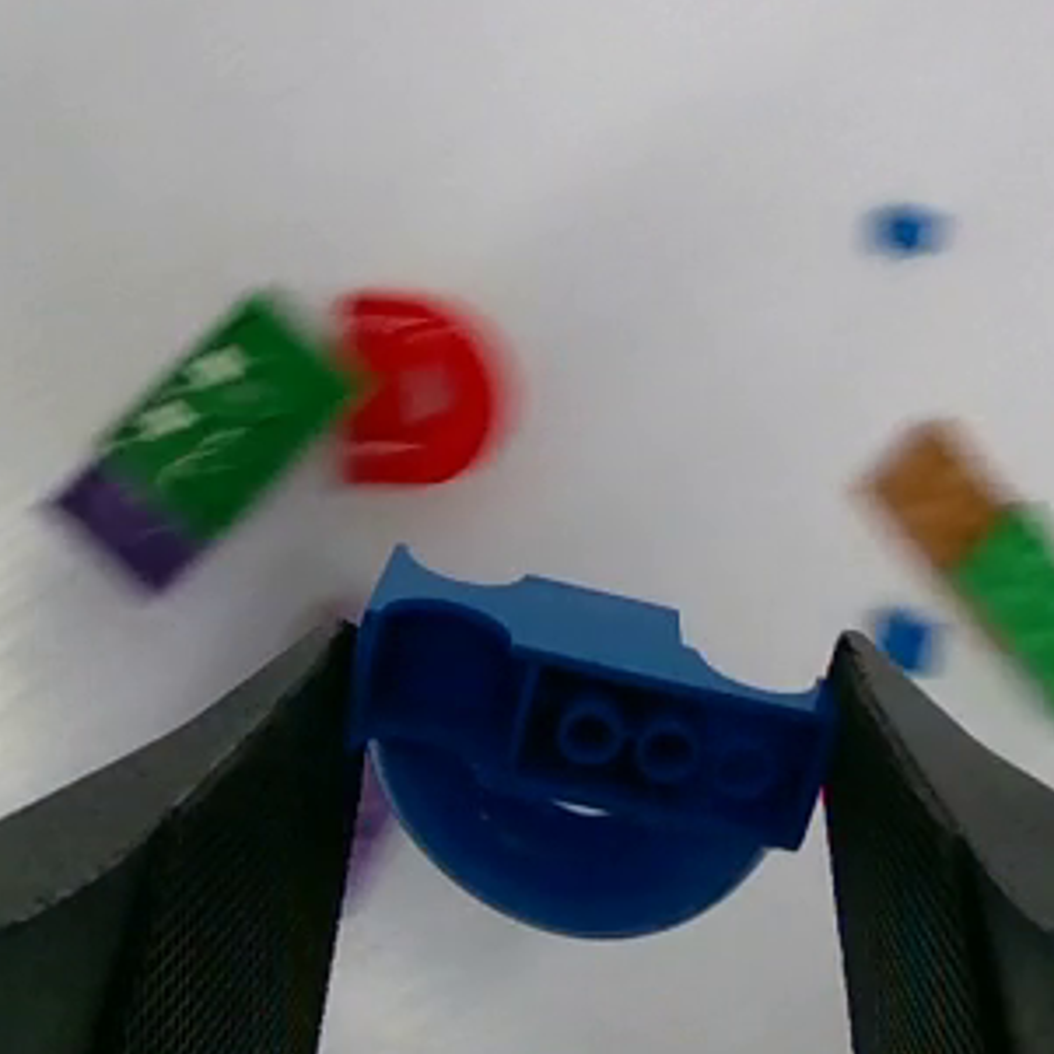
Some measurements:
which nearer the green-and-orange brick at (x=1010, y=579) vs the blue lego: the blue lego
the green-and-purple brick at (x=204, y=439) distance to camera: 281 mm
the blue lego width estimate: 45 mm
